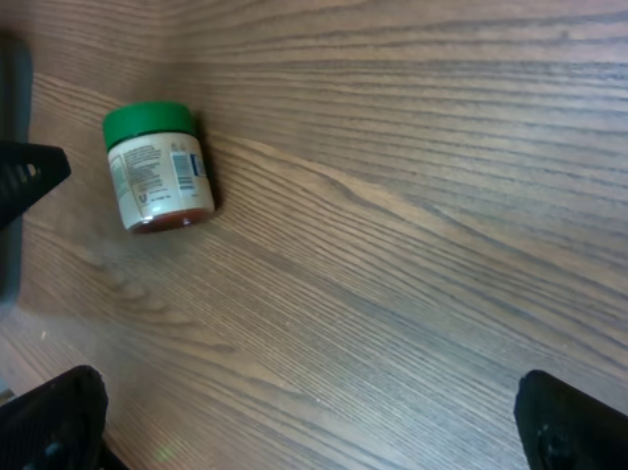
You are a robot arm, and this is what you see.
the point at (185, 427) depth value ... 39 cm
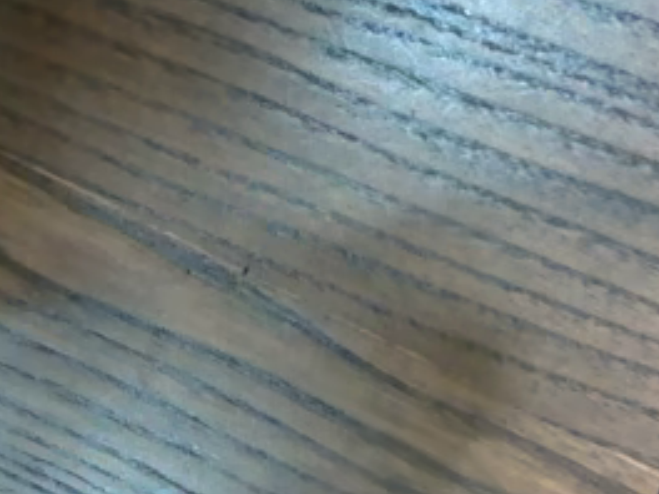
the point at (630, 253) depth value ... 13 cm
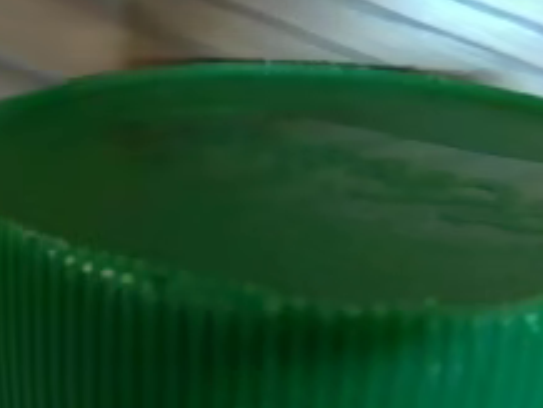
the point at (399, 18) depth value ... 10 cm
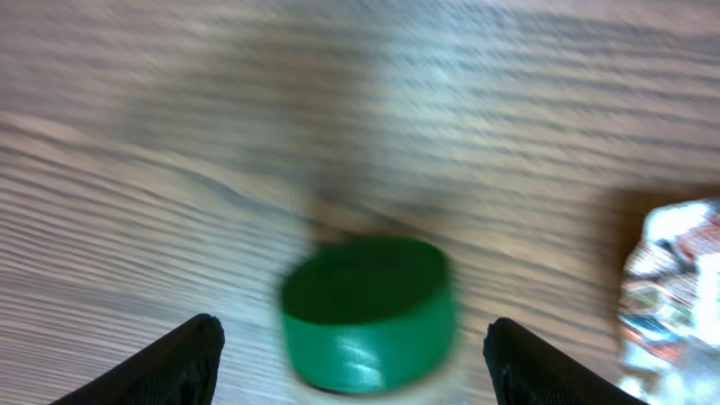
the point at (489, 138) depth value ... 15 cm
